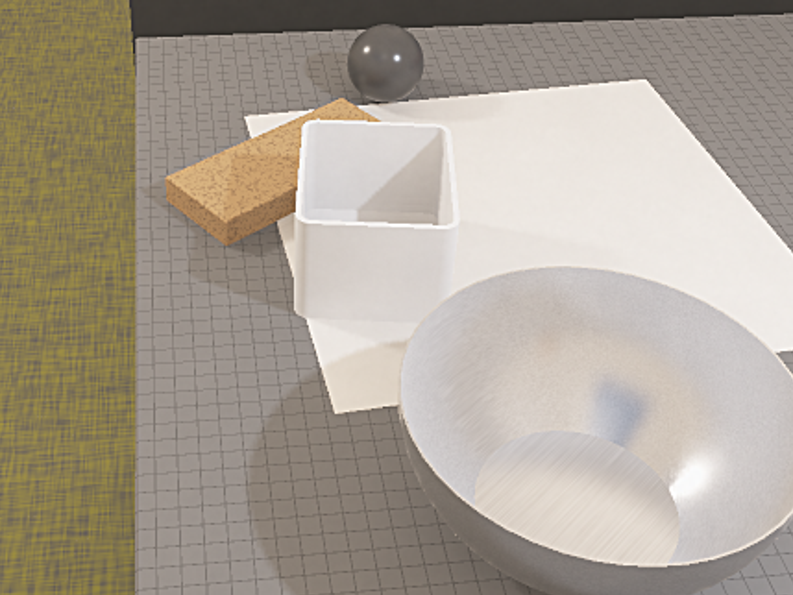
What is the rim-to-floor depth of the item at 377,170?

7.8 centimeters.

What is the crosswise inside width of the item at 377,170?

9.9 centimeters.

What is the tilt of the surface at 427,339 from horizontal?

81°.

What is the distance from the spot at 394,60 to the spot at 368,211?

15.7 centimeters.

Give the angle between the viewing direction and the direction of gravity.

49°.

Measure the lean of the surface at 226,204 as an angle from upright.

90°.

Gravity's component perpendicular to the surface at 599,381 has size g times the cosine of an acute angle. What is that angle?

50°.

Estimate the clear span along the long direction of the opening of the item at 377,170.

11.7 centimeters.

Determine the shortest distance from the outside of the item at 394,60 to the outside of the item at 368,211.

13.7 centimeters.

